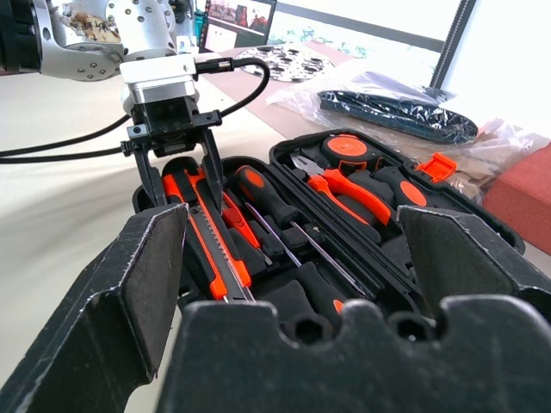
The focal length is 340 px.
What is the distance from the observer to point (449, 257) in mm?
76

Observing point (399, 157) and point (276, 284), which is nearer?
point (276, 284)

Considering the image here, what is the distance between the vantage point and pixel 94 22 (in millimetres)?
258

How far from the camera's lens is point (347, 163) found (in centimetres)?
36.9

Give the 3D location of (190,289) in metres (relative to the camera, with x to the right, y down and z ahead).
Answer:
(-0.059, 0.061, 0.240)

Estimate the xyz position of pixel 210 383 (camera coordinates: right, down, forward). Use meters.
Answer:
(-0.008, 0.022, 0.042)

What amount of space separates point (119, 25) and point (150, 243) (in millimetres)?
255

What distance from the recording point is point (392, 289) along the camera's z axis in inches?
9.68

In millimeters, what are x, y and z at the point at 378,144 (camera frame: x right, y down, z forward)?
(122, -69, 402)

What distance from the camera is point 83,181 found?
1.154 feet

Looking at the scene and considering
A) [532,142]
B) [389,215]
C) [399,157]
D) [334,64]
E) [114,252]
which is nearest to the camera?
[114,252]

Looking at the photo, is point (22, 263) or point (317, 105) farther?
point (317, 105)

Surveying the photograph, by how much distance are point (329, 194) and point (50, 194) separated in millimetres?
273

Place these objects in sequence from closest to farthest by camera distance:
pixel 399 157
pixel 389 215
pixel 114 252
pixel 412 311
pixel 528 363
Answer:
pixel 528 363, pixel 114 252, pixel 412 311, pixel 389 215, pixel 399 157

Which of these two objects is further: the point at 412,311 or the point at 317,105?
the point at 317,105

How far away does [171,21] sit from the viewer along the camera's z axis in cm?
28.1

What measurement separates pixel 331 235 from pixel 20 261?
0.251 metres

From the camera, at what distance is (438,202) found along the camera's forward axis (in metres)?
0.335

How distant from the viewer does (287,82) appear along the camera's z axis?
638 millimetres

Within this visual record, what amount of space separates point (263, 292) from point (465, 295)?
0.190m

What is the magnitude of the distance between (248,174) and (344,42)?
901 mm

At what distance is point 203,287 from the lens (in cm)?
24.0

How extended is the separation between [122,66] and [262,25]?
85.2cm
